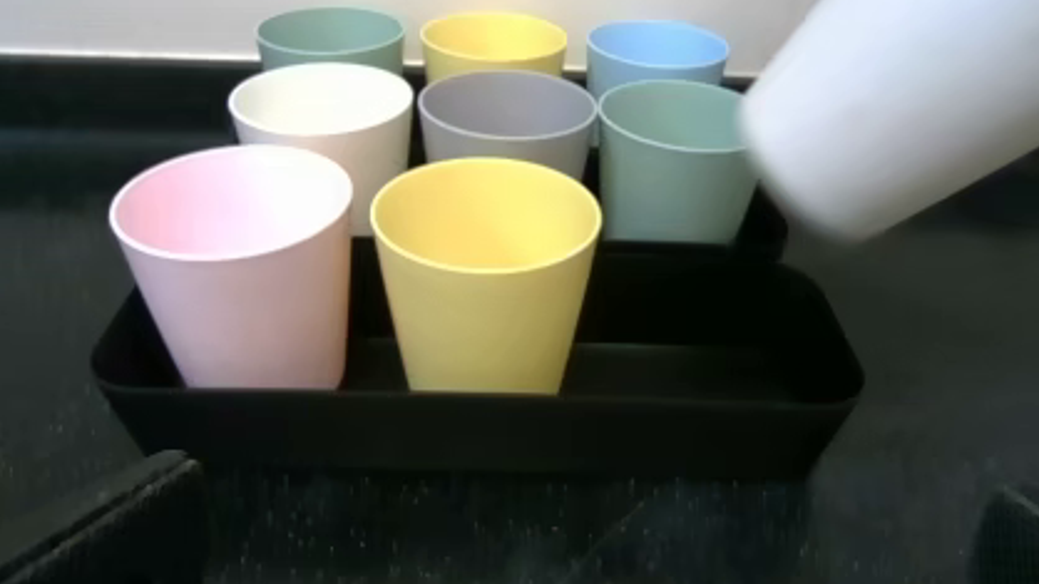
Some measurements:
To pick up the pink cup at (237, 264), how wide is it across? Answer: roughly 6.7cm
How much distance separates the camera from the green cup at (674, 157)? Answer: roughly 31.8cm
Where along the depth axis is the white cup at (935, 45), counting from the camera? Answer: roughly 18.2cm
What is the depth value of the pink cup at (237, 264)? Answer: roughly 23.9cm
